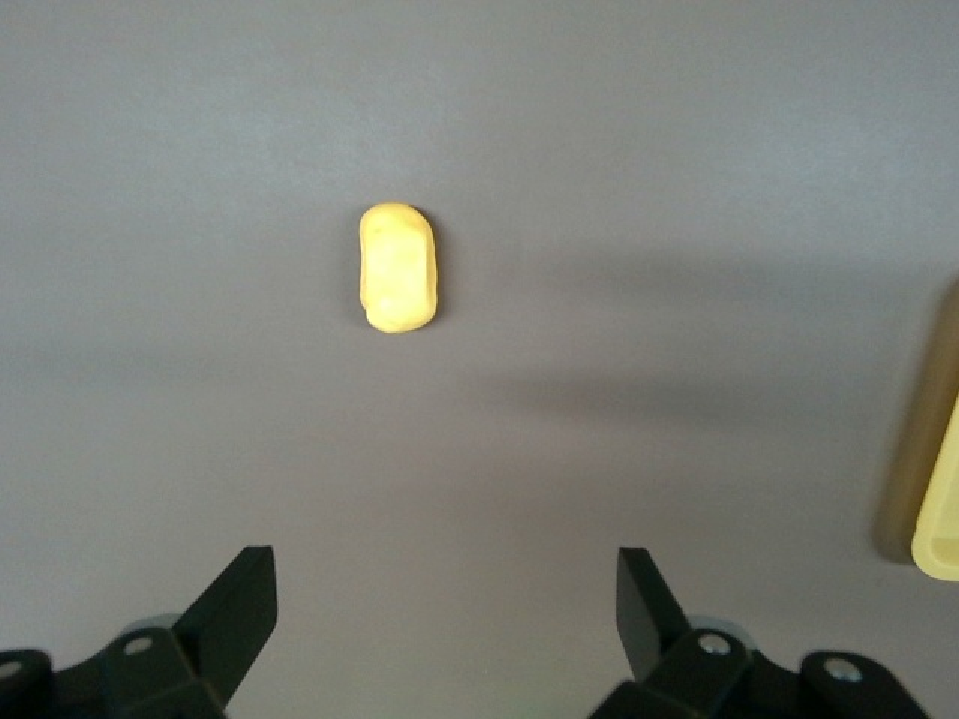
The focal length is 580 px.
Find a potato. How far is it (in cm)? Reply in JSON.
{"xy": [399, 268], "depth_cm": 39.4}
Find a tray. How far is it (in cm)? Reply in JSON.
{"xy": [937, 495], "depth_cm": 44.7}
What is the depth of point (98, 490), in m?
0.487
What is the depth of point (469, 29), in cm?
39.2
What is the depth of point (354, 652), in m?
0.522
